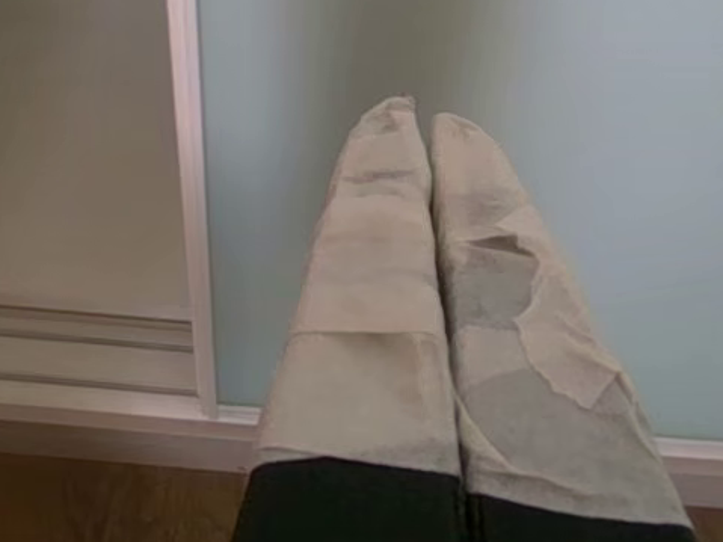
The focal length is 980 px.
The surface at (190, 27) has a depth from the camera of 49.9 cm.
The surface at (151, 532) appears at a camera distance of 85.0 cm.
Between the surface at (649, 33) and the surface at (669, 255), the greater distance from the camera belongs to the surface at (669, 255).
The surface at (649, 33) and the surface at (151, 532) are 59.6 cm apart.
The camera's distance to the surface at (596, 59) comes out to 50.5 cm.
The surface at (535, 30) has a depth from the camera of 49.1 cm.
